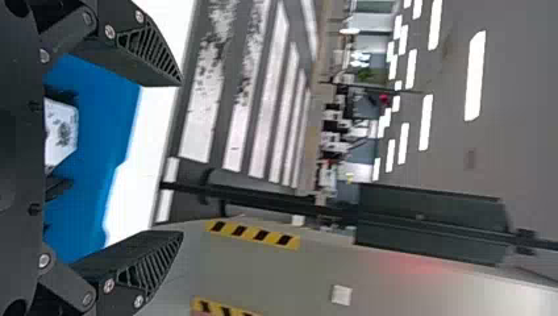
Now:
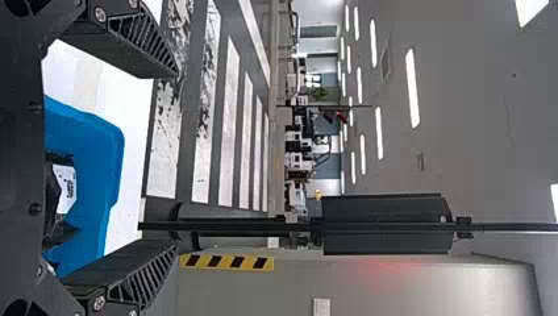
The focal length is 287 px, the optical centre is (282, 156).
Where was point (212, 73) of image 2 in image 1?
[258, 38]
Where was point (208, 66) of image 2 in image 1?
[255, 30]
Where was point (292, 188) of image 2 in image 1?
[324, 169]
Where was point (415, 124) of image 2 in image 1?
[470, 117]
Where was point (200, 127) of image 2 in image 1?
[240, 94]
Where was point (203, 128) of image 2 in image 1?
[242, 95]
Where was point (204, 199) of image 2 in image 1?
[235, 167]
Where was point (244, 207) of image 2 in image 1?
[273, 180]
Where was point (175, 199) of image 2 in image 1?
[207, 164]
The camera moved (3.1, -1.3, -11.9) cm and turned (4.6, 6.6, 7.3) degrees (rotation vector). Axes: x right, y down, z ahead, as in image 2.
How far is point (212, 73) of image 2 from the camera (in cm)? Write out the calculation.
Same point in image 1: (258, 38)
Lens distortion: small
With the camera's turn undone = (258, 38) rotated by (-4.6, -6.6, -7.3) degrees = (212, 68)
Shift in y = 68 - 73 = -5 px, too small to triangulate
Estimated depth ≈ 313.5 cm
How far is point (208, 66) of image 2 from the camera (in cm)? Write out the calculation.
Same point in image 1: (255, 30)
Lens distortion: small
With the camera's turn undone = (255, 30) rotated by (-4.6, -6.6, -7.3) degrees = (208, 61)
Shift in y = 61 - 66 = -5 px, too small to triangulate
Estimated depth ≈ 301.6 cm
